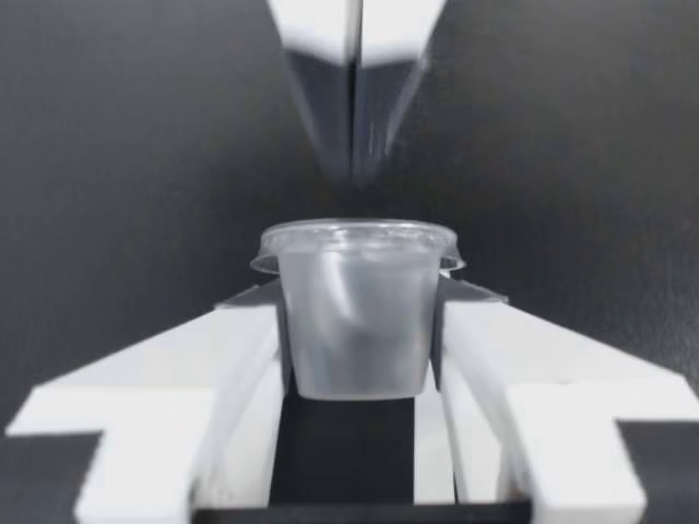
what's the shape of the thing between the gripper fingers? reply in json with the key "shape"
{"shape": "round cup, tapering toward the bottom"}
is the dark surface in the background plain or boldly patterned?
mostly plain
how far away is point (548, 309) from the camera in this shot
14.1 cm
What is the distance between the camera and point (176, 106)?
16.2 cm
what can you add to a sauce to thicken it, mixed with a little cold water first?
cornstarch
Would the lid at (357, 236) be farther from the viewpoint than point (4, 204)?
no
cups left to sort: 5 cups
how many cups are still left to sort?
there are 5 cups left to sort.
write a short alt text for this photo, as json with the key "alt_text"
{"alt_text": "a small translucent plastic cup held between two white gripper fingers over a dark surface"}
